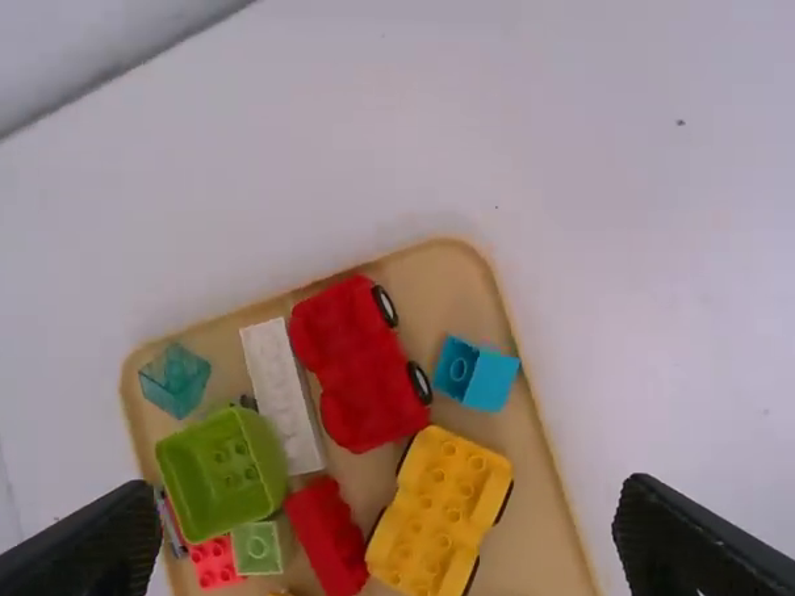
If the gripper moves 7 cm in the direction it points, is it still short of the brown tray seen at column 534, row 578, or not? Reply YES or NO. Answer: YES
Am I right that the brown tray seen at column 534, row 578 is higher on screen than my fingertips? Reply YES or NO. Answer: NO.
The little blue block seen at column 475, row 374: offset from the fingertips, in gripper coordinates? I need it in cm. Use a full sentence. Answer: The TCP reaches the little blue block seen at column 475, row 374 after a tool-frame translation of 4.6 cm right, 7.2 cm down and 16.0 cm forward.
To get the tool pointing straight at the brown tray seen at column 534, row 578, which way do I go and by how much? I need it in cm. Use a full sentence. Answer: To line the gripper up with the brown tray seen at column 534, row 578, it should move 8.4 cm right and 18.8 cm down.
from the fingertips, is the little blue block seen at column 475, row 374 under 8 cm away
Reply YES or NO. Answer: NO
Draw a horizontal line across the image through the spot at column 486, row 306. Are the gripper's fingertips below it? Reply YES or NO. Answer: YES.
